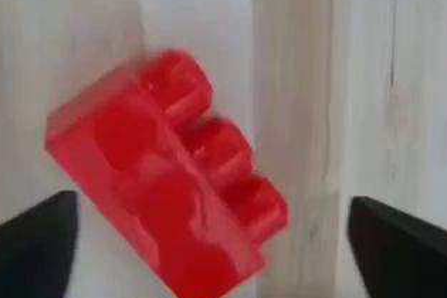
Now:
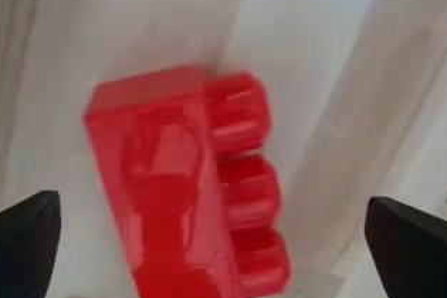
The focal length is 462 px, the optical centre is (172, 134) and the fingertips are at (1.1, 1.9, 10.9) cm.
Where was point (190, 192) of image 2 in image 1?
[169, 173]
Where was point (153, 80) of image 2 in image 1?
[94, 88]
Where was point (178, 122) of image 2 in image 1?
[129, 116]
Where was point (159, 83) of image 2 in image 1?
[100, 88]
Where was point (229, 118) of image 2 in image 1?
[173, 94]
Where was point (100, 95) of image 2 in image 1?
[53, 122]
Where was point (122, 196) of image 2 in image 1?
[113, 203]
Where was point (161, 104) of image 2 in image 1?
[107, 107]
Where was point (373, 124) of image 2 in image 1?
[299, 46]
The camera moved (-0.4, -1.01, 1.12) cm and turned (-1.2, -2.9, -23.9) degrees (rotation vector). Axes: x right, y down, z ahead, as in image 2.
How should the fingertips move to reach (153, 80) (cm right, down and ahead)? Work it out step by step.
In image 1: (94, 88)
Lens distortion: small
Corrected for the turn = (94, 88) rotated by (1.2, 2.9, 23.9) degrees = (144, 56)
Parallax in y = 56 - 80 = -24 px
Pixels from centre = 56 - 134 = -78 px
Depth = (focal length × move down - pixels from centre × move ahead) / parallax = (462 × (-1.01) - (-78) × 1.12) / (-24) = (-466.62 - (-87.36)) / (-24) = -379.26 / (-24) = 15.8 cm
Right of the camera = (x - centre x) × depth / focal length = (153 - 172) × 15.8 / 462 = -0.6 cm
Down from the camera = (y - centre y) × depth / focal length = (80 - 134) × 15.8 / 462 = -1.8 cm
From the fingertips = (right, down, depth) - fingertips = (-0.6, -1.8, 15.8) - (1.1, 1.9, 10.9) = (-1.7, -3.7, 4.9) cm
Would closing now pinch that exact spot? no
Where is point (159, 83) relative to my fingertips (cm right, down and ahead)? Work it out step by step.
In image 1: (100, 88)
Lens distortion: small
Corrected for the turn = (100, 88) rotated by (1.2, 2.9, 23.9) degrees = (150, 58)
Parallax in y = 58 - 83 = -25 px
Pixels from centre = 58 - 134 = -76 px
Depth = (focal length × move down - pixels from centre × move ahead) / parallax = (462 × (-1.01) - (-76) × 1.12) / (-25) = (-466.62 - (-85.12)) / (-25) = -381.5 / (-25) = 15.3 cm
Right of the camera = (x - centre x) × depth / focal length = (159 - 172) × 15.3 / 462 = -0.4 cm
Down from the camera = (y - centre y) × depth / focal length = (83 - 134) × 15.3 / 462 = -1.7 cm
From the fingertips = (right, down, depth) - fingertips = (-0.4, -1.7, 15.3) - (1.1, 1.9, 10.9) = (-1.5, -3.6, 4.4) cm
Would closing now pinch that exact spot? no
